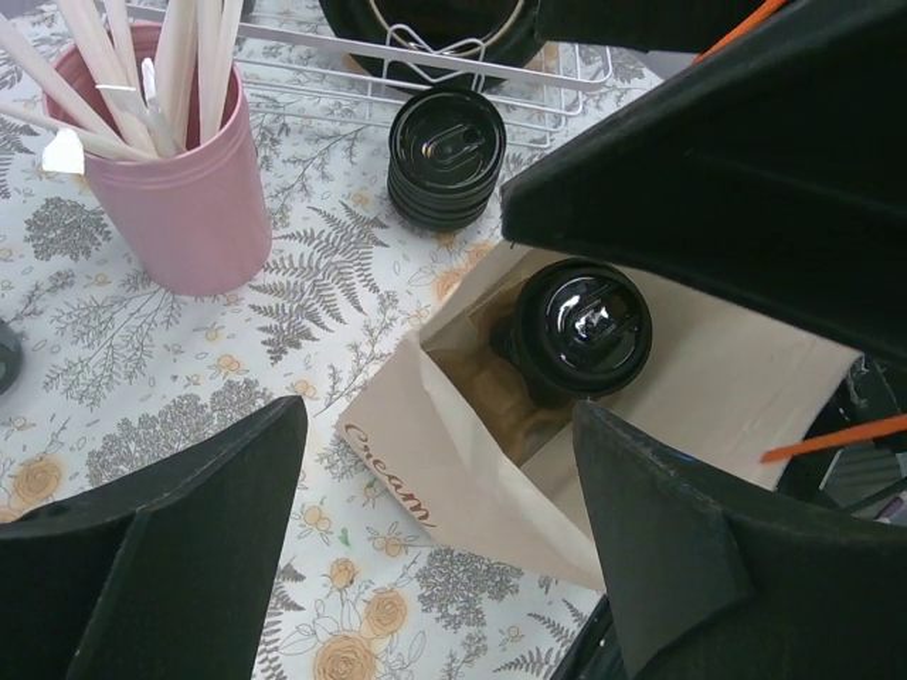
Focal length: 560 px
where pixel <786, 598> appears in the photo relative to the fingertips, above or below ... below
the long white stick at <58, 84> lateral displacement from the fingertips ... left 20.7 centimeters
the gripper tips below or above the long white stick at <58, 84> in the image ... below
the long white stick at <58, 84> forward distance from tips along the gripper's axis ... 21.4 centimeters
